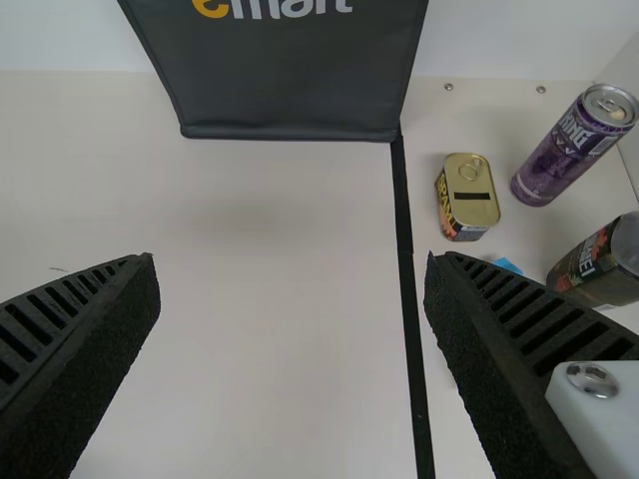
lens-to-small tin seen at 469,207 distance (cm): 45.0
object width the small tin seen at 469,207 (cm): 6.3
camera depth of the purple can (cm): 37.8
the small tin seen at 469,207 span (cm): 10.9
